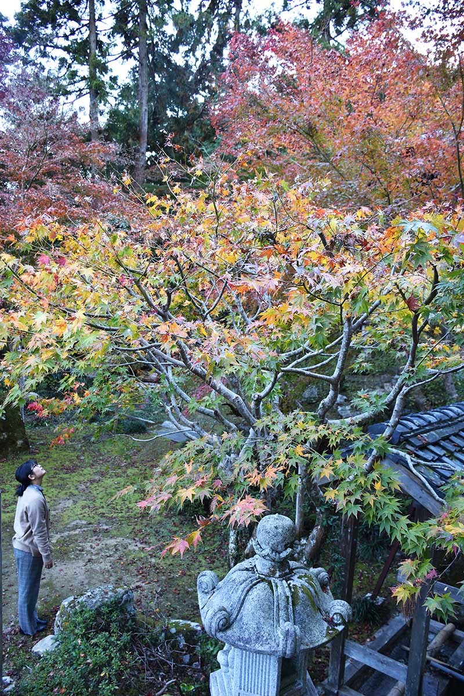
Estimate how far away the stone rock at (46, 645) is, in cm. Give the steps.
Endpoints: (32, 653), (58, 638)
Actual size ≈ 29.3 cm
Apparent size = √((58 − 32)² + (653 − 638)²) = 30 px
Focal length ≈ 460 px
Depth = focal length × actual size / apparent size = 460 × 29.3 / 30 = 449.3 cm
